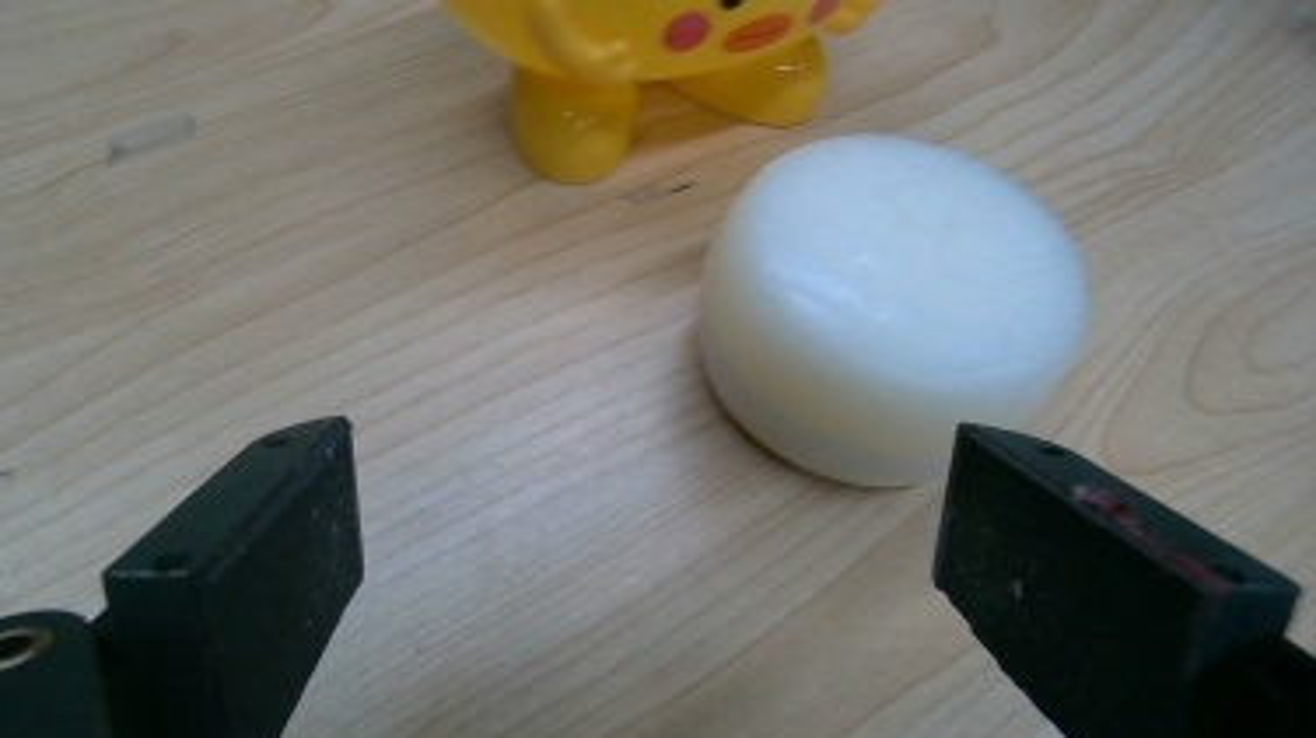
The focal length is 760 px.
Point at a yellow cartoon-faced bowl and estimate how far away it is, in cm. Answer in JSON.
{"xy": [656, 71], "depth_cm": 16.1}
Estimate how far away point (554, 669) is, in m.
0.125
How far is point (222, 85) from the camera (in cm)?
19.7
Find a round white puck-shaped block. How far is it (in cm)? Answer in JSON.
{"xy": [890, 295], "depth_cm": 12.4}
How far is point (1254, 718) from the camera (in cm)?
5.9
